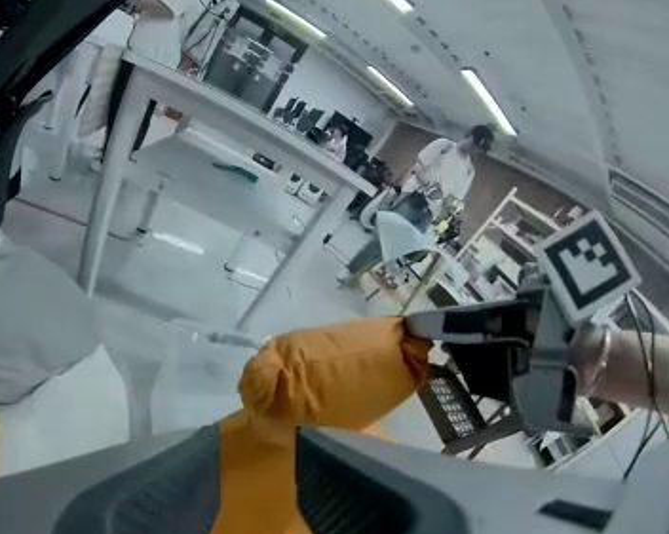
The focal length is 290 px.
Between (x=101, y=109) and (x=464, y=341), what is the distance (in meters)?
1.923

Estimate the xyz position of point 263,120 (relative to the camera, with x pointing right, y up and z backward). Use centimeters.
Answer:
(-12.6, 28.7, -51.8)

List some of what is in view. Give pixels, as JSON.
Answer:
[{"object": "orange pillow", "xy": [316, 369]}]

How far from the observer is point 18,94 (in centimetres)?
36.9

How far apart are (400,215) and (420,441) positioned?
55.47 inches

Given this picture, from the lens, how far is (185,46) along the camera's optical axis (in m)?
1.235

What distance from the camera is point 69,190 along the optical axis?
1078 mm

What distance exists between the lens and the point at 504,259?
398.6 cm

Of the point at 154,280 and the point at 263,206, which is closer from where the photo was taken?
the point at 263,206

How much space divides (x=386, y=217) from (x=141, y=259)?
1517 millimetres

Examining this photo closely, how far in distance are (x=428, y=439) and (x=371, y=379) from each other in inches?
63.40

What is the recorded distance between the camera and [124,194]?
1.377 m

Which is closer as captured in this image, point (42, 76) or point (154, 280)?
point (42, 76)

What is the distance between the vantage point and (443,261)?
1.825 metres

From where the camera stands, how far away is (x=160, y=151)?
66.6 cm

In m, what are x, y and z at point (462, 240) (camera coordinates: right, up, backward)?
(2.066, 0.433, -4.675)

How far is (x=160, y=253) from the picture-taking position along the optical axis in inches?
47.92

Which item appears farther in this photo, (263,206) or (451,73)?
(451,73)
